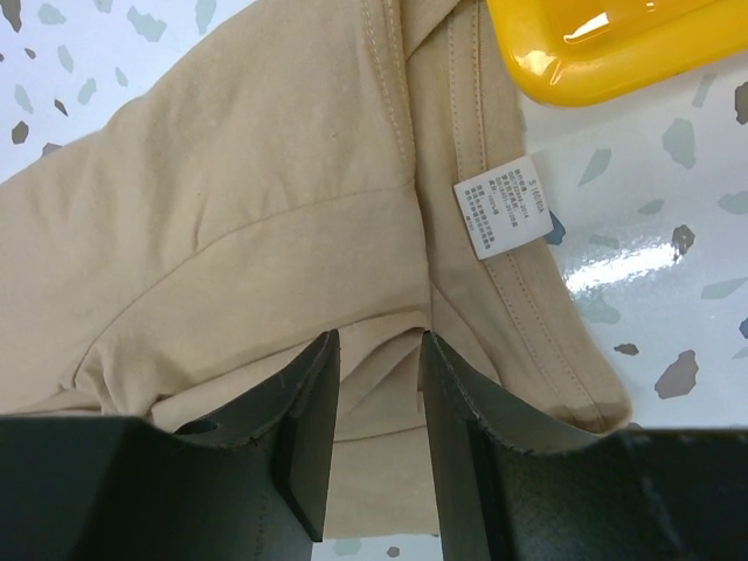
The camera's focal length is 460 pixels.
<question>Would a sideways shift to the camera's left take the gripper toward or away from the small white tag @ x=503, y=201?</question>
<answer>away from</answer>
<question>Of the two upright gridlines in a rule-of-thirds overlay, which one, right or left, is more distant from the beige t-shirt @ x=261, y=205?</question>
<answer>right</answer>
